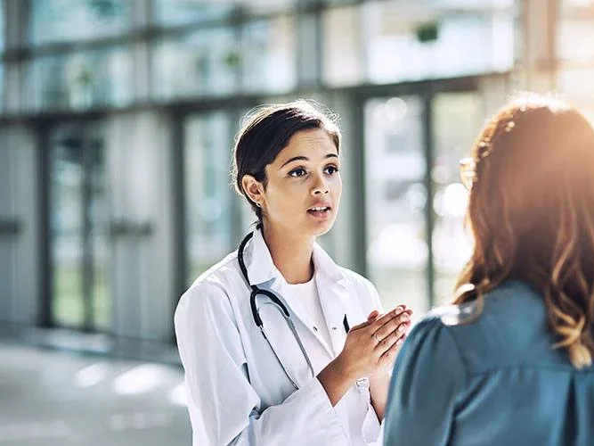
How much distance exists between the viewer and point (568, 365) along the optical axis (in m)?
1.33

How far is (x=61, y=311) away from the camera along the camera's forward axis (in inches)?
453

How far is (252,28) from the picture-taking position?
915cm

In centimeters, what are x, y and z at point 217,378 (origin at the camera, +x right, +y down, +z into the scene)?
(-14, 27, 170)

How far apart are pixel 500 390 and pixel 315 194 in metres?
0.68

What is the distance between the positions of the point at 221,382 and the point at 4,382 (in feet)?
24.4

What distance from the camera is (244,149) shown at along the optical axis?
1.91 meters

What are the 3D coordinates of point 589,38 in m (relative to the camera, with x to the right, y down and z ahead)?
(2.11, -1.33, 6.94)

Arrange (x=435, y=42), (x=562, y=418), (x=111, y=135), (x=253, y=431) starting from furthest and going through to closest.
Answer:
(x=111, y=135)
(x=435, y=42)
(x=253, y=431)
(x=562, y=418)

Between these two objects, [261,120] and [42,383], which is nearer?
[261,120]

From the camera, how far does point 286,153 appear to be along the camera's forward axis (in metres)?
1.87

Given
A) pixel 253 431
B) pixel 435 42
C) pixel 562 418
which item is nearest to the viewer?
pixel 562 418

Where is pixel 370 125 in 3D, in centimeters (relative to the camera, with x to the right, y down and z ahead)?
(63, -84, 832)

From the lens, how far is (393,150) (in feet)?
26.7

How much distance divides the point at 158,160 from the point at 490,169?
8591 mm

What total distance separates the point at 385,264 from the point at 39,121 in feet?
16.9

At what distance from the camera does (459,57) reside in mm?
7719

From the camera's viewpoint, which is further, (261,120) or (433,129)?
(433,129)

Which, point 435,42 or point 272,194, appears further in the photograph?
point 435,42

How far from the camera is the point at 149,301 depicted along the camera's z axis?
989 centimetres

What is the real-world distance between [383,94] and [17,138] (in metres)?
5.33

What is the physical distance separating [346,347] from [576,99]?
5.68 m

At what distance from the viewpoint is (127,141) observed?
10024mm
